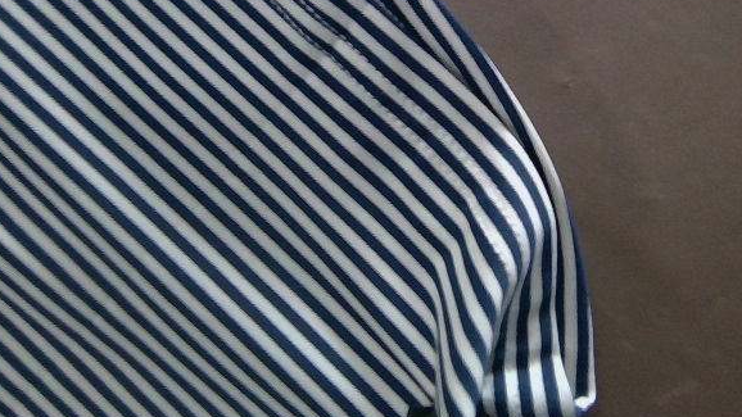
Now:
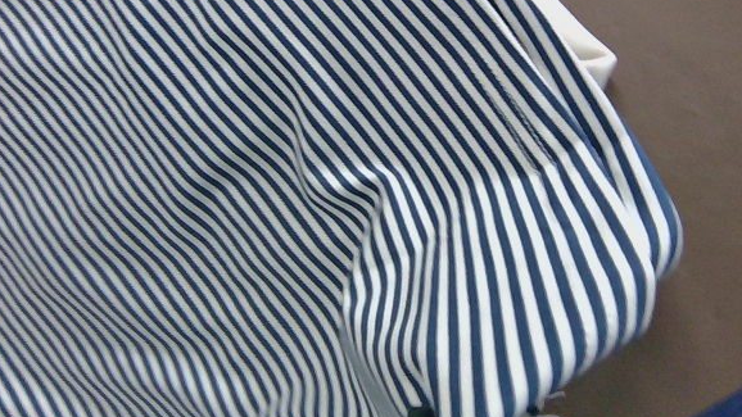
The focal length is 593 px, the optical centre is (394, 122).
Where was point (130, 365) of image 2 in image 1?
out of view
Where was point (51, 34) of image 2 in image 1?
out of view
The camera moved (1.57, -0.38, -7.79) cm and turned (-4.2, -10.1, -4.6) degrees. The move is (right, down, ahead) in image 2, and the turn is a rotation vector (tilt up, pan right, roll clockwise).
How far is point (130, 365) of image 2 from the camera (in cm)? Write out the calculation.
In image 1: out of view, so can't triangulate
Depth ~ 30.2 cm
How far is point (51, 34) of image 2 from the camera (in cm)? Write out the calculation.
In image 1: out of view, so can't triangulate
Depth ~ 30.0 cm
